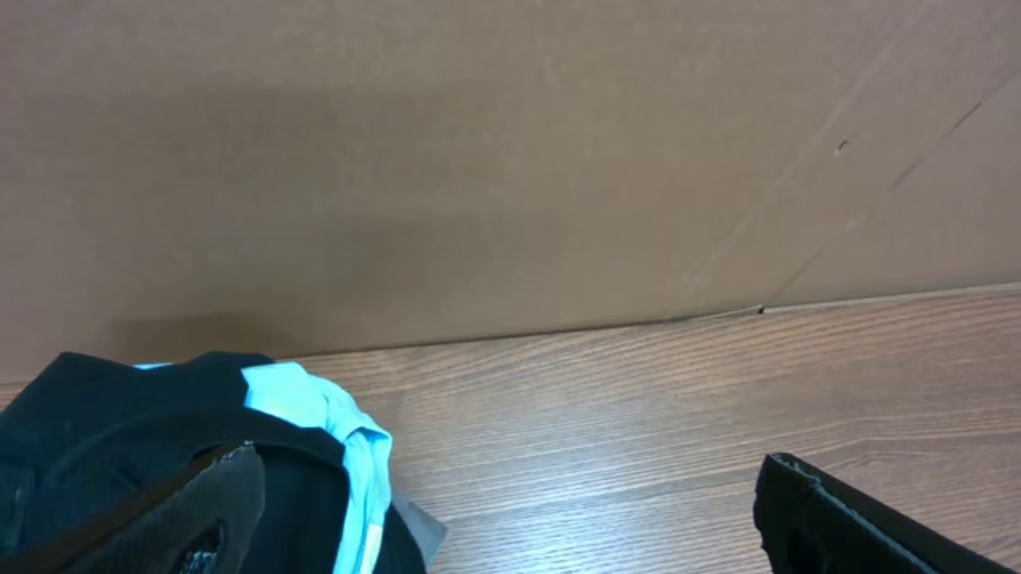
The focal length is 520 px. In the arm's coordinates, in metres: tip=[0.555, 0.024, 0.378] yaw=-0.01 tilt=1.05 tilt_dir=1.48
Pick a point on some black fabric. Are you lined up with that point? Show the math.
Black fabric: pixel (107, 424)
Spot straight below the gripper: below the image
Error right in the image ≈ -0.177 m
Error up in the image ≈ 0.058 m
Image right, in the arm's axes = (cos(yaw), sin(yaw)) = (cos(-0.01), sin(-0.01)) = (1.000, -0.010)
Image up, in the arm's axes = (-sin(yaw), cos(yaw)) = (0.010, 1.000)
Move = error right × image right + error up × image up = -0.177 × (1.000, -0.010) + 0.058 × (0.010, 1.000) = (-0.176, 0.060) m
Goal = tip + move = (0.555, 0.024) + (-0.176, 0.060) = (0.379, 0.084) m
Distance to move = √((-0.176)² + 0.060²) = 0.186 m
Lined up (within 0.02 m)? 0.186 ≥ 0.02, so no
